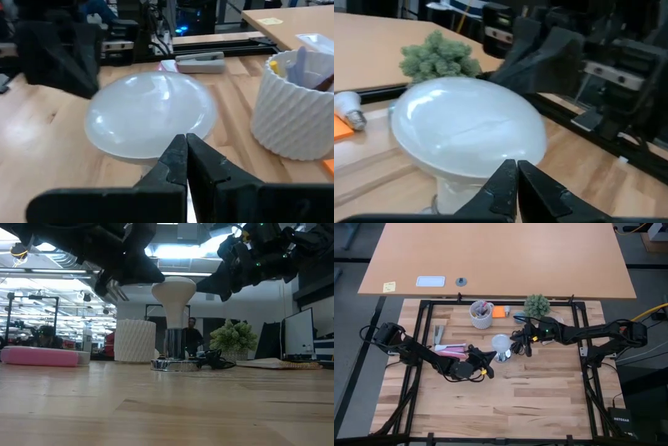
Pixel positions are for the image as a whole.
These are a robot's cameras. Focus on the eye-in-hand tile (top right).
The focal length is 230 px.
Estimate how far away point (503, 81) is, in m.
0.179
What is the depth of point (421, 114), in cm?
13.4
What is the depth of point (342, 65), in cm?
54.9
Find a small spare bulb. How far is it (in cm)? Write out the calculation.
Pixel: (348, 109)
Opposite edges: (334, 95), (366, 120)
Apparent span = √((366 - 334)² + (120 - 95)²) = 41 px
True span ≈ 6.0 cm
Depth = focal length · true span / apparent span = 230 · 6.0 / 41 = 33.7 cm
